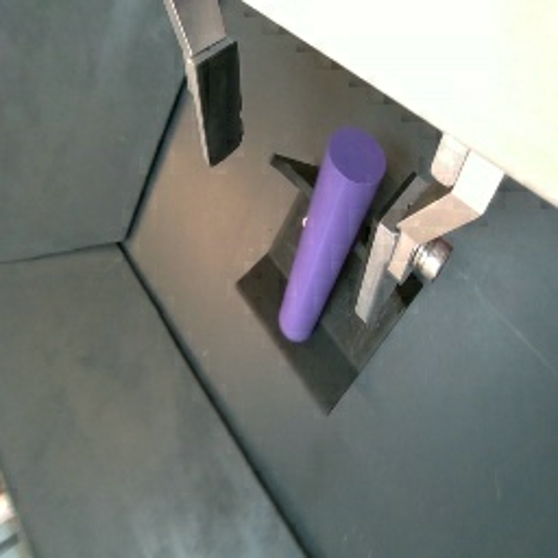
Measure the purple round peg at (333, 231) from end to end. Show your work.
Actual size: about 14.6 cm
Edge pixels: (299, 340), (364, 134)
Size in the image = sqrt((364 - 299)^2 + (340 - 134)^2) = 216 px
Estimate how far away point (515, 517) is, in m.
0.250
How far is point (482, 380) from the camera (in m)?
0.253
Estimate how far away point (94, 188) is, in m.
0.411
